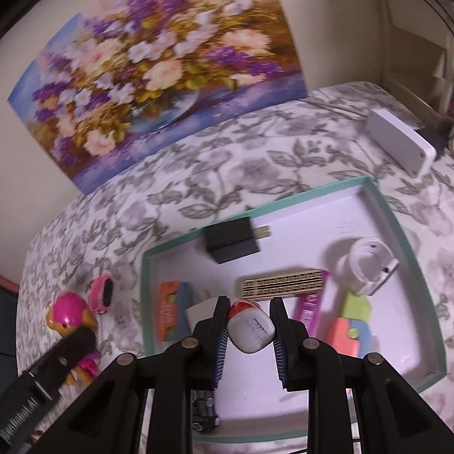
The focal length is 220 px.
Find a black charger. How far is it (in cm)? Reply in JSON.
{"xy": [233, 242], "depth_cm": 21.0}
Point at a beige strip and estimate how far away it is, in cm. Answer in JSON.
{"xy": [282, 283], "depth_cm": 19.5}
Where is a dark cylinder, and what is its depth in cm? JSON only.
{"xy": [205, 409], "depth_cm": 16.5}
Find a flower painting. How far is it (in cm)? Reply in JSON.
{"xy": [160, 80], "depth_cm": 27.8}
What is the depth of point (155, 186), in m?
0.346
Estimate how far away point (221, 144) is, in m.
0.340
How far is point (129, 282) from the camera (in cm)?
28.0
